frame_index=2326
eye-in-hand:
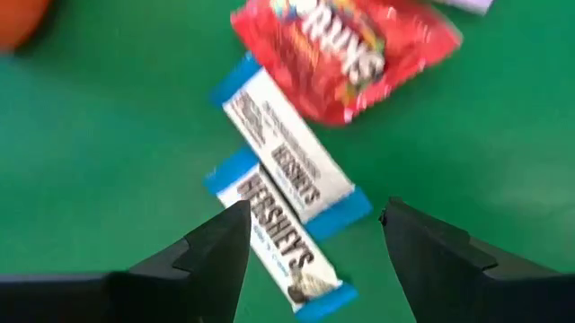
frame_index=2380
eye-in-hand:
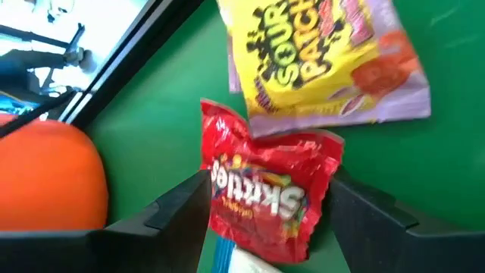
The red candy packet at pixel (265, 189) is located 0.3 inches from the end effector's fingertips.
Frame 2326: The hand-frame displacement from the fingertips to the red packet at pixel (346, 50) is 0.5 inches to the right, 2.2 inches up and 1.5 inches forward.
